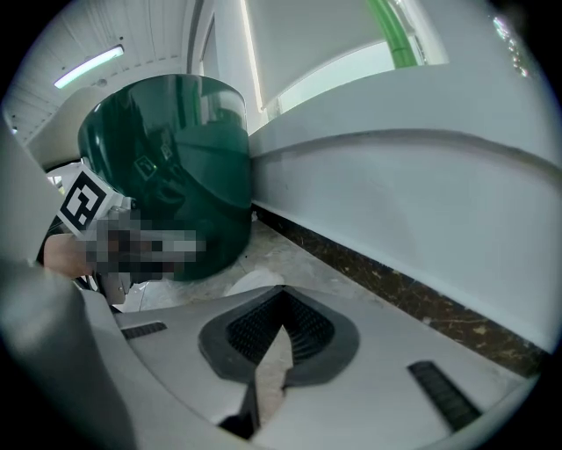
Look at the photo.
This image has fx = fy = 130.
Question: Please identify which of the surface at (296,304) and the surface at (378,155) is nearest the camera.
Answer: The surface at (296,304)

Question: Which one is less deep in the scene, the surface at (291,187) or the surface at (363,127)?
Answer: The surface at (363,127)

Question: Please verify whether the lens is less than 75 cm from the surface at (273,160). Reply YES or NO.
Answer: YES

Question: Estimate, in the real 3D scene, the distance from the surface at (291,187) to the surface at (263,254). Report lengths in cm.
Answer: 25.0 cm

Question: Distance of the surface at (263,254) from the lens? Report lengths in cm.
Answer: 46.5 cm

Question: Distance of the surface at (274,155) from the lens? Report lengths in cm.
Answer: 42.8 cm

